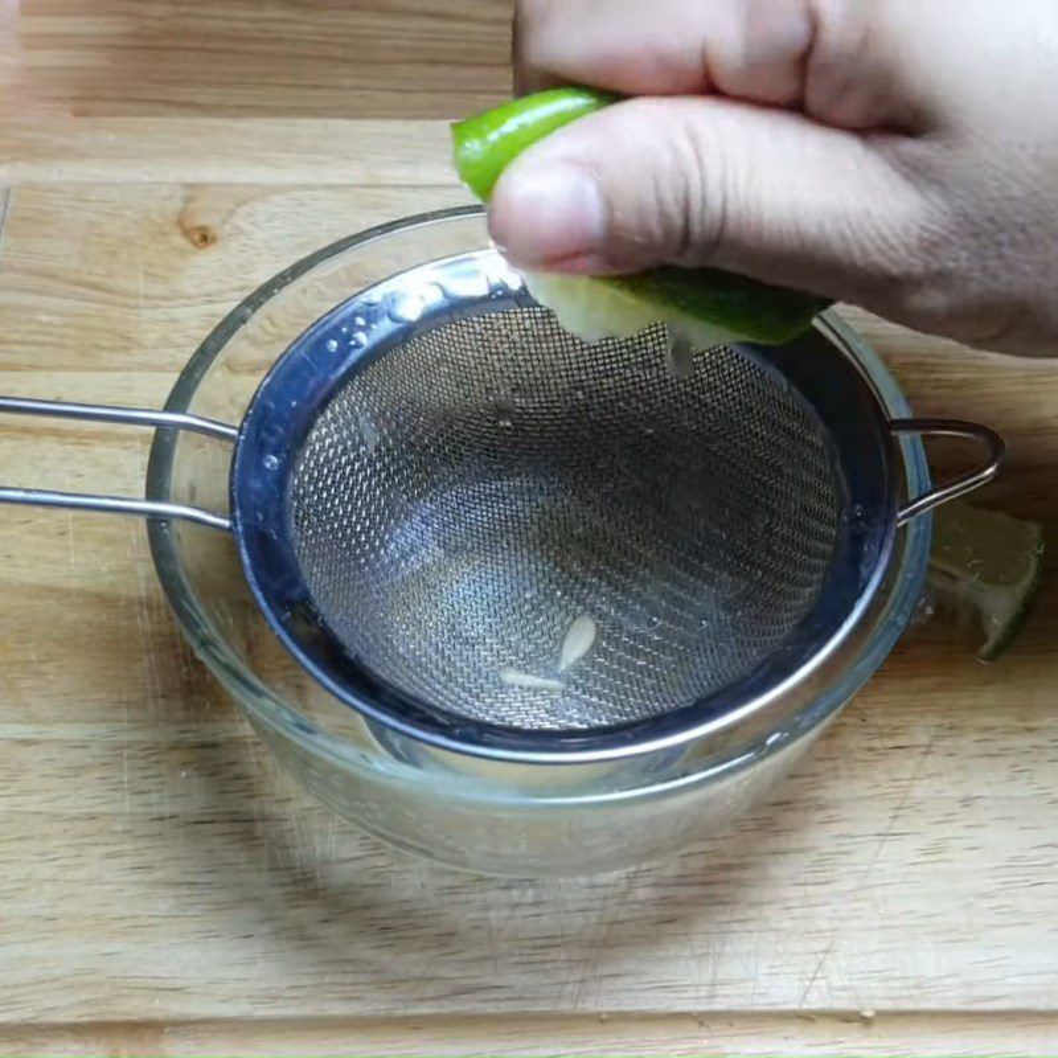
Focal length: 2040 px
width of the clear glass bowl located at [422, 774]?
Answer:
Probably around 10.8 cm.
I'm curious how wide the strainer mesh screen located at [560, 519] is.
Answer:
9.9 cm
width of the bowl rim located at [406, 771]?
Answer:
About 11.7 cm.
